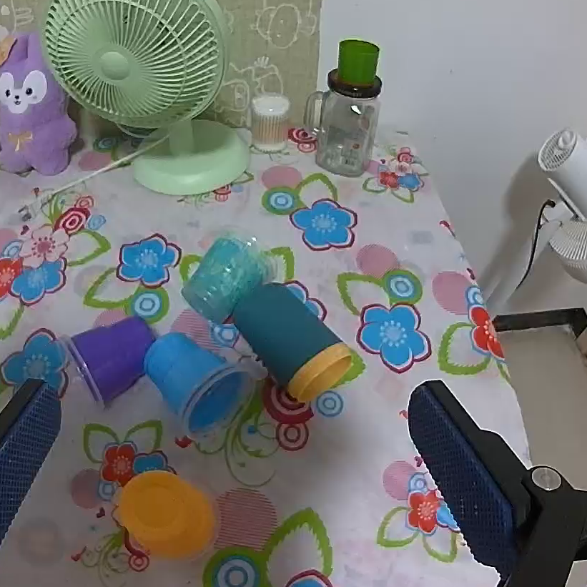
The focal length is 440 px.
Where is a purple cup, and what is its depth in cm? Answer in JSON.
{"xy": [108, 358], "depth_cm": 35.7}
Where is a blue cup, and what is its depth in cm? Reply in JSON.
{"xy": [197, 380], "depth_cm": 33.4}
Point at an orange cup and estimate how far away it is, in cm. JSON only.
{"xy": [165, 515], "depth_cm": 25.7}
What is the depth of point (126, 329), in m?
0.385
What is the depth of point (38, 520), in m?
0.313
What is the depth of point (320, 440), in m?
0.364
